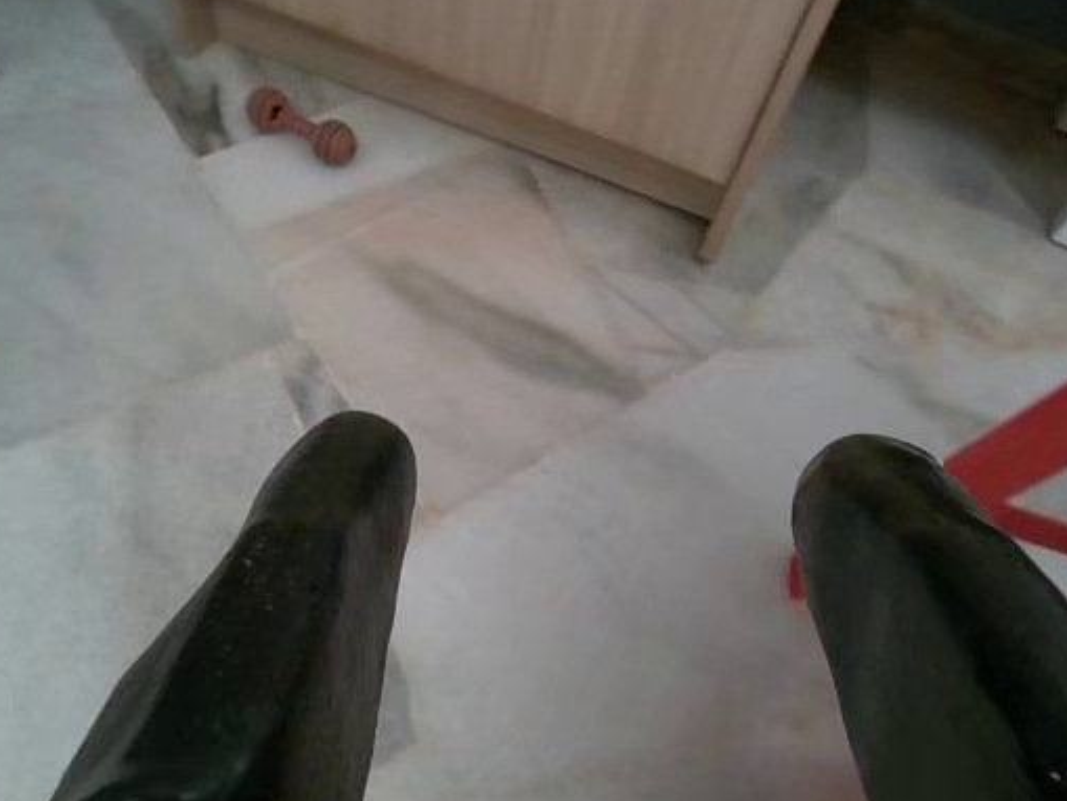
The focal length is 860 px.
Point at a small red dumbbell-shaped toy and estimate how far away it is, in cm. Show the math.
Position in the image: (334, 143)
Endpoints: (248, 100), (355, 153)
Apparent size = √((355 - 248)² + (153 - 100)²) = 119 px
Physical size ≈ 11.4 cm
Depth = focal length · physical size / apparent size = 860 · 11.4 / 119 = 82.4 cm
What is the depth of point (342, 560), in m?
0.07
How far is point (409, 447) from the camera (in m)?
0.11
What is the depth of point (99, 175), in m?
0.75
